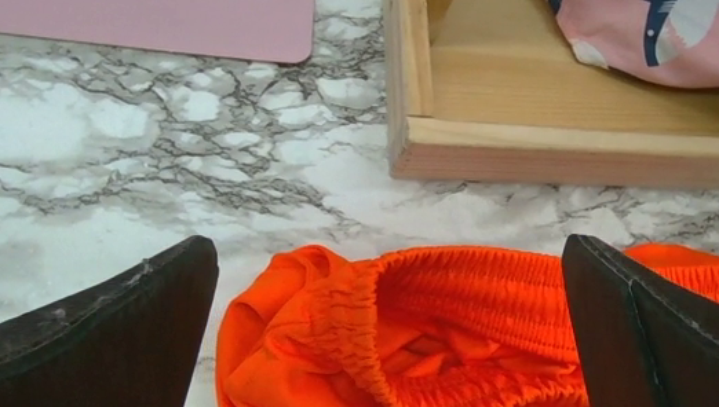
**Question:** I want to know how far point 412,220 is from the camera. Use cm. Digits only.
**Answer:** 35.9

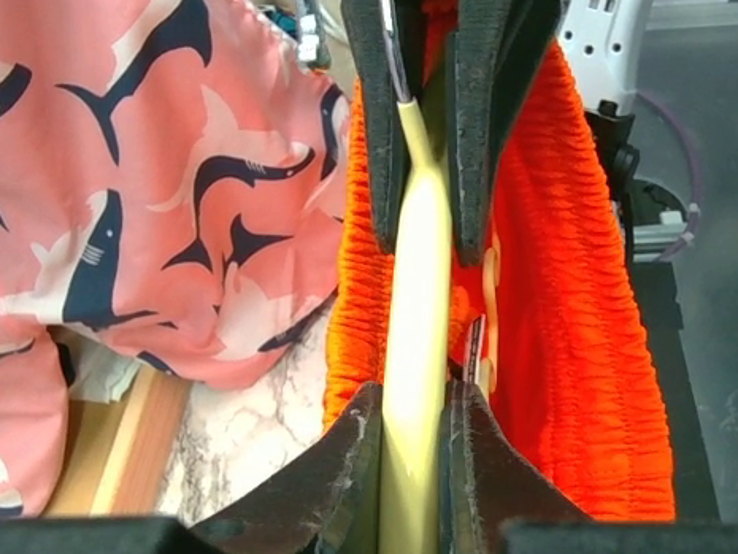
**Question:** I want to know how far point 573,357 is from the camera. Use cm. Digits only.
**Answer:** 23.5

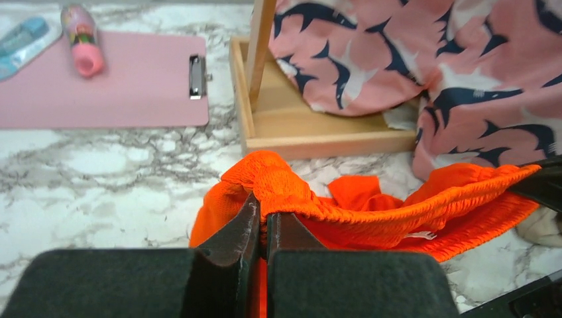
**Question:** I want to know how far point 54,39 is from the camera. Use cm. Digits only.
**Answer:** 48.9

